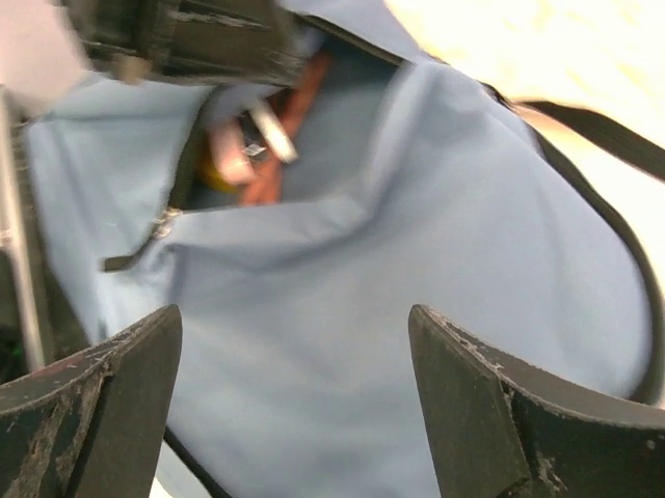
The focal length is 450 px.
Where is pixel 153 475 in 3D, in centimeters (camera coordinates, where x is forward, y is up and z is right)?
(11.5, -6.0, -4.8)

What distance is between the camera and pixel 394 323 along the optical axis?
0.250 metres

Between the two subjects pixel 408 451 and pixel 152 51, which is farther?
pixel 408 451

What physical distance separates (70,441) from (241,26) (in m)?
0.158

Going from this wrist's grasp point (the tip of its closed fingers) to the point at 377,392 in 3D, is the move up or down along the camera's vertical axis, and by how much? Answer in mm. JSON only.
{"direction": "down", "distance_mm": 57}

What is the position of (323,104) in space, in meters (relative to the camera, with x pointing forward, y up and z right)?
(0.293, 0.094, -0.006)

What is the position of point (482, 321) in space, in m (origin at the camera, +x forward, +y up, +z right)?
(0.251, -0.040, 0.082)

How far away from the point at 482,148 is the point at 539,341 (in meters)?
0.112

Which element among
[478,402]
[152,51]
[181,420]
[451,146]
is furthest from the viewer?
[451,146]

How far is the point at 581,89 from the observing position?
0.463m

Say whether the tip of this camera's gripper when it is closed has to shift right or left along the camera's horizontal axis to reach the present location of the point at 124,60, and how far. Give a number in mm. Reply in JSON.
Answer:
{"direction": "left", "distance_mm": 49}

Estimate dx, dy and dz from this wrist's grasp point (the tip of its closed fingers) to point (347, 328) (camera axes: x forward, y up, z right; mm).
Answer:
(102, -23, 20)

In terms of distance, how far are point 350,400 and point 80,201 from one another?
8.19 inches

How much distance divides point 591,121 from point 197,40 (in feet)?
1.349

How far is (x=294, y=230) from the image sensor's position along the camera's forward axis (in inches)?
9.53

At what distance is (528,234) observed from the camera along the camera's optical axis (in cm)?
25.5

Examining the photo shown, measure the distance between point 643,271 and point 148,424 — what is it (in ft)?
0.847

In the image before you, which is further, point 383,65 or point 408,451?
point 383,65

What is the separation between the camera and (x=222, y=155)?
27.2cm

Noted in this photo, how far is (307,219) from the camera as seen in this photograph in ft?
0.795

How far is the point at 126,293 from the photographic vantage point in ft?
0.802

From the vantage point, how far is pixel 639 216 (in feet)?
1.309

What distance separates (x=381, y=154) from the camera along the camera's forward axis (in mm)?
237

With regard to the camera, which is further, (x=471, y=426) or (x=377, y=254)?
(x=377, y=254)

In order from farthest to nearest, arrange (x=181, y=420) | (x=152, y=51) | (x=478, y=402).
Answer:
(x=181, y=420) > (x=152, y=51) > (x=478, y=402)

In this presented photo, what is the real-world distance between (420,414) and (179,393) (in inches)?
5.17

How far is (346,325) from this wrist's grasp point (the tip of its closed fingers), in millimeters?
106
